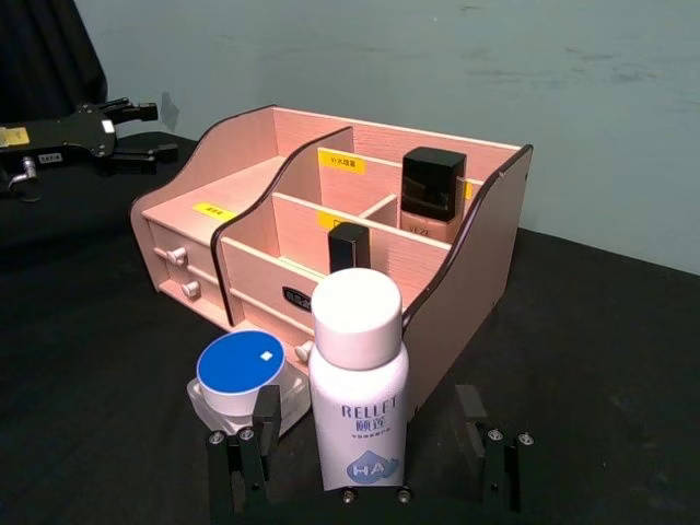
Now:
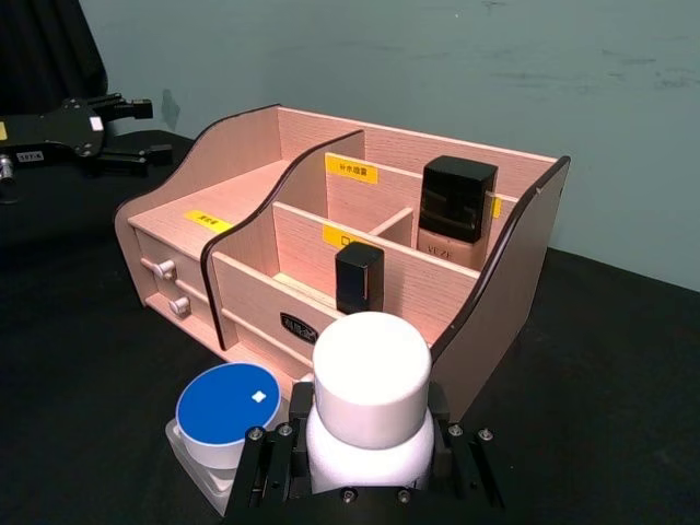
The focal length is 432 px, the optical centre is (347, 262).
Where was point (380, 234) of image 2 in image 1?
[367, 217]
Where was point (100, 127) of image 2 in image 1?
[111, 129]
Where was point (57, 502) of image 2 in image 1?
[96, 452]
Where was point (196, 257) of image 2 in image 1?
[206, 243]
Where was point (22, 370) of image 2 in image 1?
[53, 349]
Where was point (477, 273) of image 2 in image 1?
[449, 246]
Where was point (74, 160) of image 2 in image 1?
[90, 160]
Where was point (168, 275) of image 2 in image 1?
[180, 261]
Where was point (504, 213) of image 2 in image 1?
[473, 195]
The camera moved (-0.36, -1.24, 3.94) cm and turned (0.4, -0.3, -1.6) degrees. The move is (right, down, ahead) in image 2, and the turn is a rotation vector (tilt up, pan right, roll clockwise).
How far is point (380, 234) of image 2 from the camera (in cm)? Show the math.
Same point in image 1: (367, 217)
Lens distortion: small
With the camera's turn undone = (367, 217) rotated by (-0.4, 0.3, 1.6) degrees = (370, 221)
Shift in y = 221 - 234 = -13 px
Pixels from centre = 221 - 262 = -41 px
Depth = (focal length * move down - pixels from centre * move ahead) / shift = (432 * (-1.24) - (-41) * 3.94) / (-13) = (-535.68 - (-161.54)) / (-13) = -374.14 / (-13) = 28.8 cm
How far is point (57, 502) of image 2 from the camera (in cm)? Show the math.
Same point in image 1: (96, 452)
Lens distortion: small
With the camera's turn undone = (96, 452) rotated by (-0.4, 0.3, 1.6) degrees = (93, 448)
Shift in y = 448 - 502 = -54 px
Pixels from centre = 448 - 262 = 186 px
Depth = (focal length * move down - pixels from centre * move ahead) / shift = (432 * (-1.24) - 186 * 3.94) / (-54) = (-535.68 - 732.84) / (-54) = -1268.52 / (-54) = 23.5 cm
